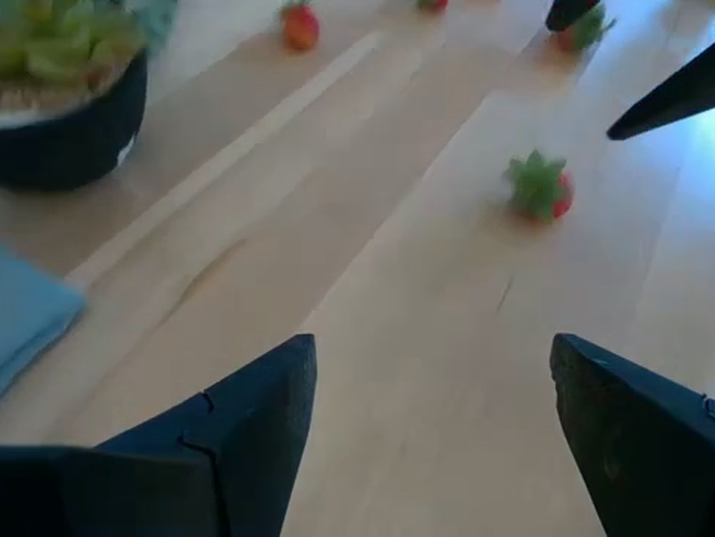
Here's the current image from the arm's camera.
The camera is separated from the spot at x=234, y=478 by 6.9 centimeters.
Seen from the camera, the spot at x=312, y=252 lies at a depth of 25.2 centimeters.
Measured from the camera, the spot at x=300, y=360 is 9.4 centimeters away.
